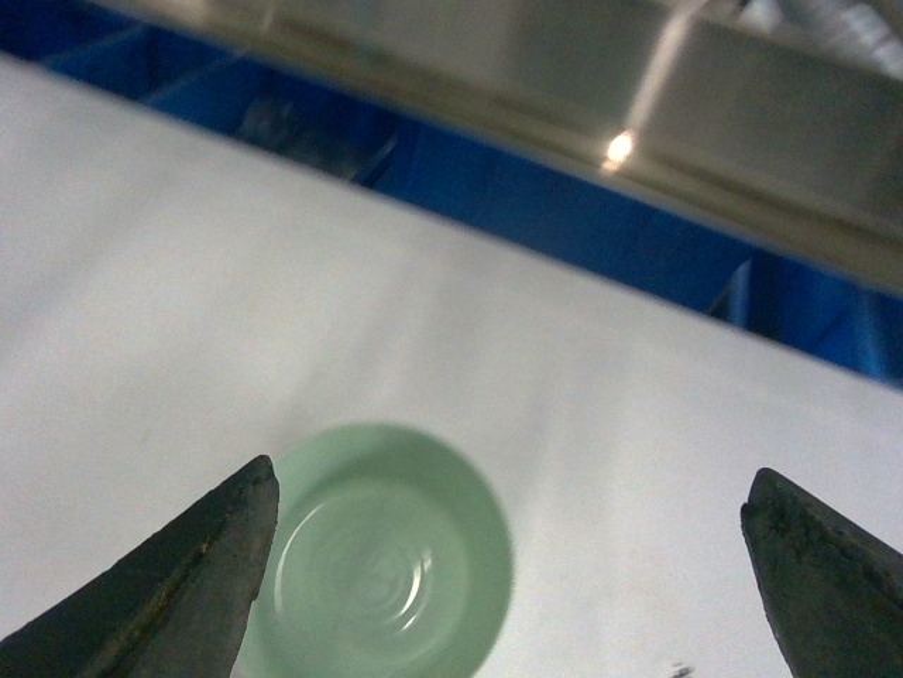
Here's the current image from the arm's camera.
Operator: The green bowl located at column 388, row 558: still ahead of the fingertips after they advance 300 millimetres in the direction they face? Reply YES or NO.
Robot: NO.
Operator: Does the end effector need a leftward or rightward shift to align with the green bowl located at column 388, row 558?
Robot: left
